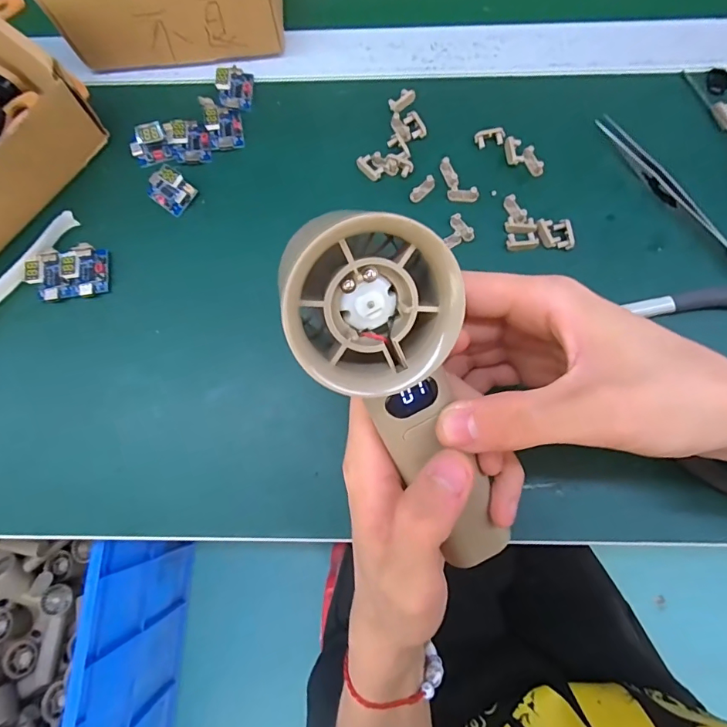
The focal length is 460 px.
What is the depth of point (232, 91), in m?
0.303
